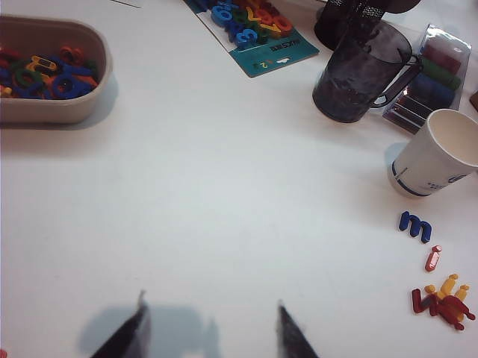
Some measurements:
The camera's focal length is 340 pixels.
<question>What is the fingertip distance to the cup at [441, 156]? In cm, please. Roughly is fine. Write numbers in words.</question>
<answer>thirty-one centimetres</answer>
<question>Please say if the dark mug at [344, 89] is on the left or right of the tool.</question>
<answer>right</answer>
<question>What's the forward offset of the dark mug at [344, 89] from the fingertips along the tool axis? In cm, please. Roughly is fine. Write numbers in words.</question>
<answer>thirty-three centimetres</answer>
